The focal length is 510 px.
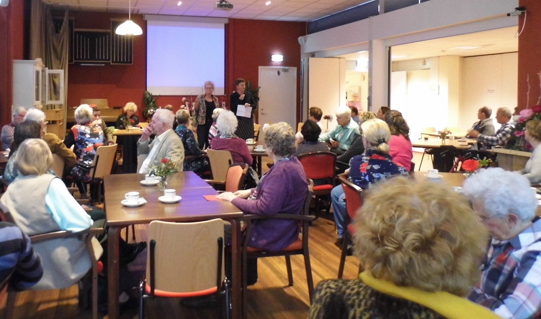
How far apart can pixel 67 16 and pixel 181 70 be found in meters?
2.80

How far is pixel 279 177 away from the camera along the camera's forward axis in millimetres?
3430

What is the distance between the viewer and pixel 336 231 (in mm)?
5816

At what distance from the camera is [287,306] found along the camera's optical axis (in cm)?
376

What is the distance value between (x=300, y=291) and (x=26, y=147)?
2260 mm

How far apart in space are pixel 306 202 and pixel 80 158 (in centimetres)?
364

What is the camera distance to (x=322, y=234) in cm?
571

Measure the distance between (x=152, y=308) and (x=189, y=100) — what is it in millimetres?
9486

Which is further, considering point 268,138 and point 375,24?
point 375,24

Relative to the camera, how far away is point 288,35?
44.0 feet

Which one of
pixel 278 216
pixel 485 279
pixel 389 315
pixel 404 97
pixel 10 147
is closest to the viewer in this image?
pixel 389 315

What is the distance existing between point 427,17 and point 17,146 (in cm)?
663

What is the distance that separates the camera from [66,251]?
300cm

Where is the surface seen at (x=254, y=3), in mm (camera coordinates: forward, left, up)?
(10836, 327, 3287)

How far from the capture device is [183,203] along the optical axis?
338 centimetres

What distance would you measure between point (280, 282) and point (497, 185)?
250 cm

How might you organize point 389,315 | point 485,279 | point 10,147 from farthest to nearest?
point 10,147 → point 485,279 → point 389,315

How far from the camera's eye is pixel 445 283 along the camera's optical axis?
1222 millimetres

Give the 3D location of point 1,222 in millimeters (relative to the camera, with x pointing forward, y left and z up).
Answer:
(1937, 1014, -238)

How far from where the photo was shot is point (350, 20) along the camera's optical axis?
1132cm

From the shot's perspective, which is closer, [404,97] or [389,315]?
[389,315]

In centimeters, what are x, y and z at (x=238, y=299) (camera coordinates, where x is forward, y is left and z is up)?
(332, 21, -91)

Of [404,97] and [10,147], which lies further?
[404,97]
